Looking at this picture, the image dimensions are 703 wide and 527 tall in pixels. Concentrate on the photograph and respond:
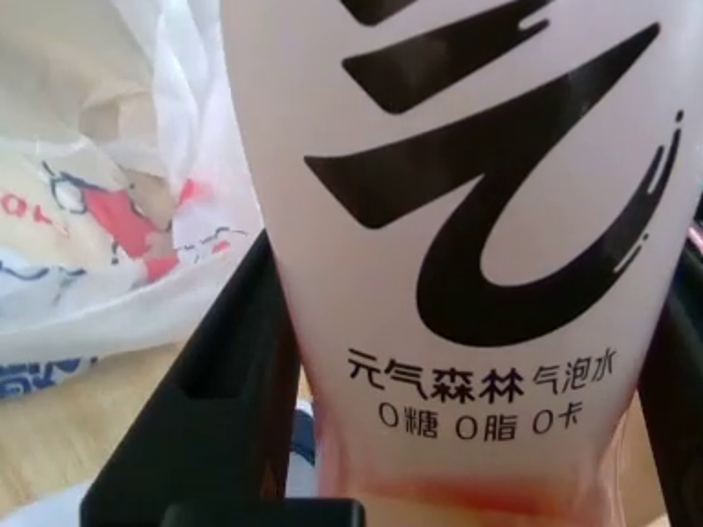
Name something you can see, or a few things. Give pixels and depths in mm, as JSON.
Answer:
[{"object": "bottle", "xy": [495, 187], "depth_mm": 63}]

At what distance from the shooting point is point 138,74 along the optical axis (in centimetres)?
37.9

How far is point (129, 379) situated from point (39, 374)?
47 millimetres

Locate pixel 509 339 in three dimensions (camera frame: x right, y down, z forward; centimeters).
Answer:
(2.0, 1.0, 7.4)

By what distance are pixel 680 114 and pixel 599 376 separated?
0.037 meters

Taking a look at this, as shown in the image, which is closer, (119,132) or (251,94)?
(251,94)

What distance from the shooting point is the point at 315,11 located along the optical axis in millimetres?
59

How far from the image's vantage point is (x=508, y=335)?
0.240ft

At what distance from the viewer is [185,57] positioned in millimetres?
361

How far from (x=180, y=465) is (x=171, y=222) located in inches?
11.67

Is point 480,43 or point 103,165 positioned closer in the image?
point 480,43

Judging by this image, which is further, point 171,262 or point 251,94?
point 171,262

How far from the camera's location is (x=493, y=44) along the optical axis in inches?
2.21

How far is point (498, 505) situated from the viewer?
90 millimetres

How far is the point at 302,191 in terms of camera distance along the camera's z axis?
0.071 m

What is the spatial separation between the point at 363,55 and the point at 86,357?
0.219 m

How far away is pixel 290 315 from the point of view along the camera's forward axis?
0.092m

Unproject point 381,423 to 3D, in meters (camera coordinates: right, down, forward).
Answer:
(0.005, 0.023, 0.086)
